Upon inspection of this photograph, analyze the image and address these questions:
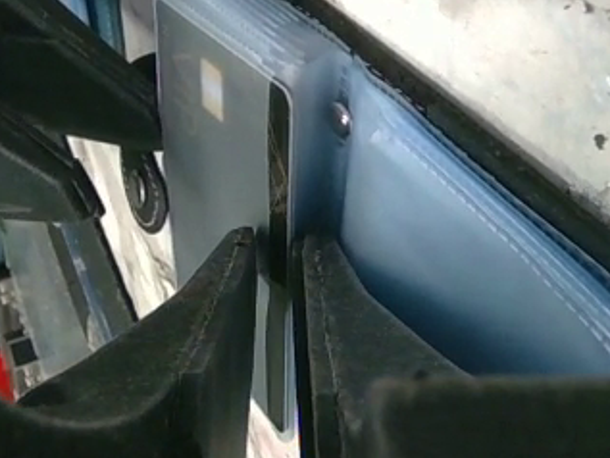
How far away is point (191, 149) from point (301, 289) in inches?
1.99

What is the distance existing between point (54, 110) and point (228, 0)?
7.0 cm

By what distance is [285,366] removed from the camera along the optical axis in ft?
0.553

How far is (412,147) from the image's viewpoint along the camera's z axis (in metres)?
0.115

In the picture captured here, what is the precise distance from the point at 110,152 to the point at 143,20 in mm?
96

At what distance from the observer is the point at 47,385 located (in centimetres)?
7.8

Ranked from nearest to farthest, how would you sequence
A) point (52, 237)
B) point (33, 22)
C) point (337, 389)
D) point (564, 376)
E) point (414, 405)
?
point (414, 405) < point (337, 389) < point (564, 376) < point (33, 22) < point (52, 237)

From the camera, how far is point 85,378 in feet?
0.264

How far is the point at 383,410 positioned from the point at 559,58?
0.070m

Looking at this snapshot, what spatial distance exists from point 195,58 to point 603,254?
9.3cm

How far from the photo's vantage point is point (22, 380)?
91.7 centimetres

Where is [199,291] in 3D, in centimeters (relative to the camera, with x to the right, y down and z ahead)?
(-1.5, 0.9, 11.1)

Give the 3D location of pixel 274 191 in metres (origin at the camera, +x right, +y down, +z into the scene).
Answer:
(-0.006, -0.007, 0.143)

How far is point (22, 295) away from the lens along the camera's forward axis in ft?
2.890

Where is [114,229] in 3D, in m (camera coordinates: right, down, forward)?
(-0.088, 0.000, 0.351)

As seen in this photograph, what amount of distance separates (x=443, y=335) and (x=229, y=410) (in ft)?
0.116

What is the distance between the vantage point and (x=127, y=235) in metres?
0.328

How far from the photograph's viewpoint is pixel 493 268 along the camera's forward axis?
0.347 ft

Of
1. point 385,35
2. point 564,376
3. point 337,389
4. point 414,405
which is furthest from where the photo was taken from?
point 385,35

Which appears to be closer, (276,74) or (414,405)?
(414,405)

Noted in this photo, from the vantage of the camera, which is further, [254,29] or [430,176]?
[254,29]

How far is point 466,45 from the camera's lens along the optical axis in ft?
0.343
